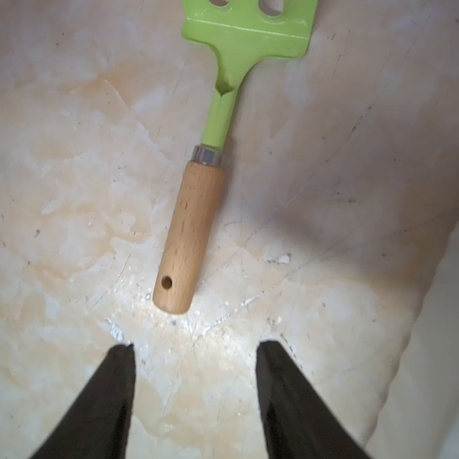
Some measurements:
Relative to the line the gripper points along, is the rake near 207,165 at most 5 cm off? Return a boolean. -> True
Does the straight-line distance between the gripper's fingertips and the wooden handle near 187,234 exceed 3.4 cm? Return a boolean. -> True
